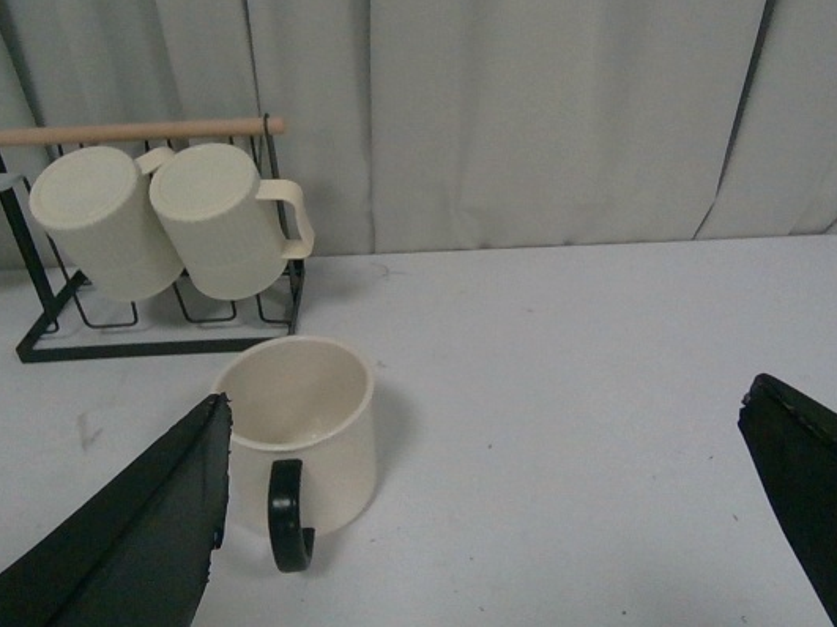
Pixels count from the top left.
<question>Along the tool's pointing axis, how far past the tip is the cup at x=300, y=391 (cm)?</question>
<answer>24.5 cm more.</answer>
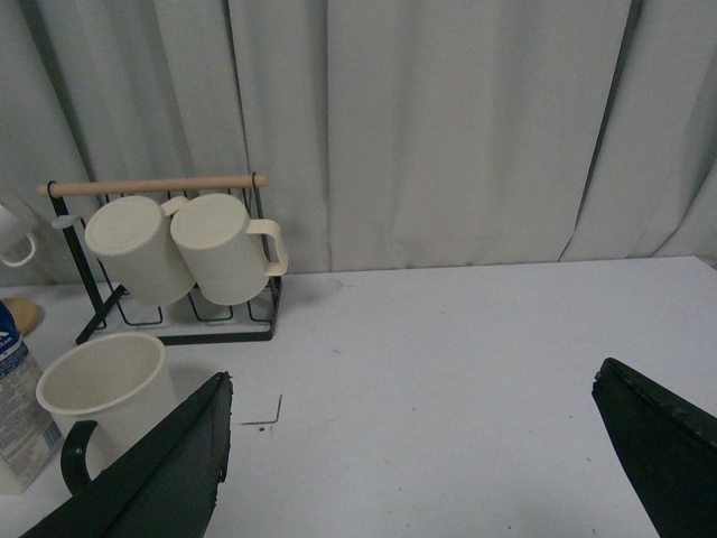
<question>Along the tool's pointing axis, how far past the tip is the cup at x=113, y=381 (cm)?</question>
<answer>22.8 cm more.</answer>
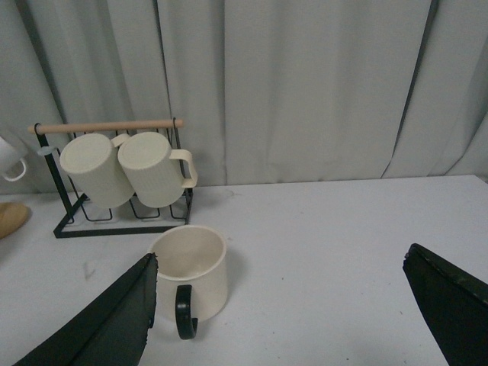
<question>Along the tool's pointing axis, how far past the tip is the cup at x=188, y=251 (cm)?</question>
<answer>24.6 cm more.</answer>
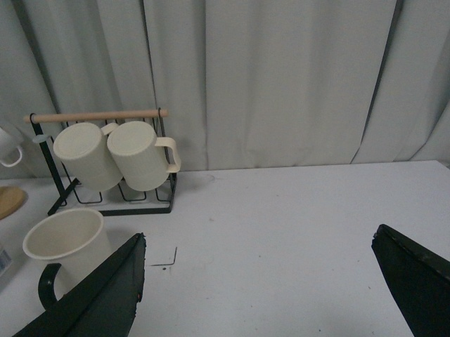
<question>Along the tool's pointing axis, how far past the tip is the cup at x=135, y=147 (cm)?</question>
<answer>31.3 cm more.</answer>
